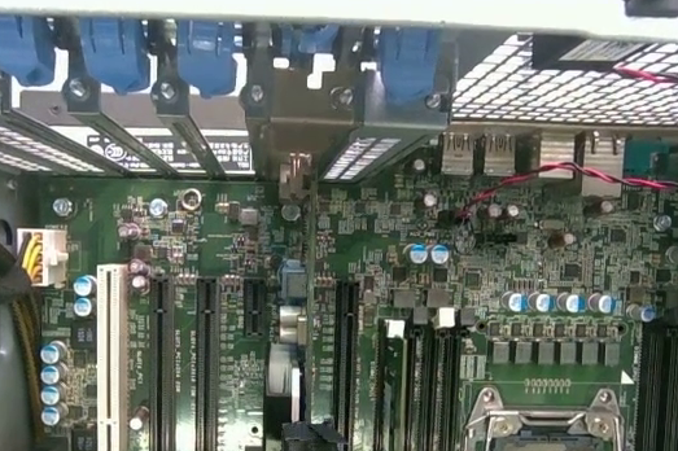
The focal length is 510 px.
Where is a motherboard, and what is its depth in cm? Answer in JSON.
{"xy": [455, 331], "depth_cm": 22.8}
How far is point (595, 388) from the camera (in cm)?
23.5
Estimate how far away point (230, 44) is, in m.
0.10
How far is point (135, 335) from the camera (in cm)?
22.6
